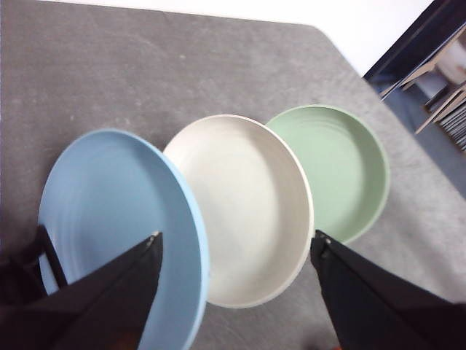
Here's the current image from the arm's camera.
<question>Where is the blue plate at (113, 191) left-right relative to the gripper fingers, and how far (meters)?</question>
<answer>left: 0.115 meters</answer>
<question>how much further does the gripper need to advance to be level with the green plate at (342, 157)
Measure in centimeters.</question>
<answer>32.9 centimeters</answer>
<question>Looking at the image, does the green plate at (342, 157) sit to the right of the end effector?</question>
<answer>yes</answer>
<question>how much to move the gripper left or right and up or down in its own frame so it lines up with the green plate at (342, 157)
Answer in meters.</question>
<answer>right: 0.146 meters, down: 0.067 meters</answer>
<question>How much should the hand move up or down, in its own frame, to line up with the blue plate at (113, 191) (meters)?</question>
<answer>down: 0.049 meters</answer>
